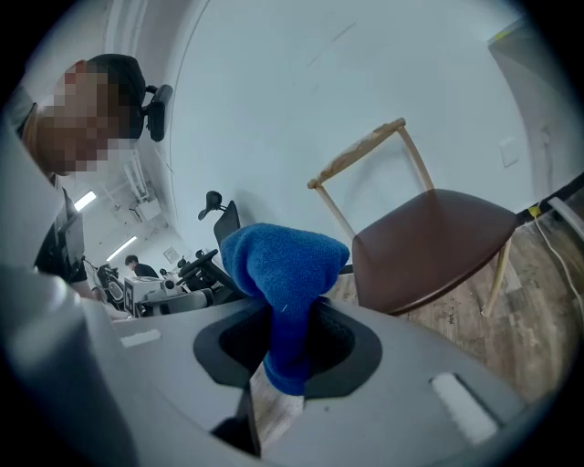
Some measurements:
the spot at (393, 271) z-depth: 27.0 centimetres
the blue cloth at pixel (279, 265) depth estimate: 8.6 centimetres
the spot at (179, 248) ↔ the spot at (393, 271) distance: 633.9 centimetres
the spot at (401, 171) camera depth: 45.0 centimetres
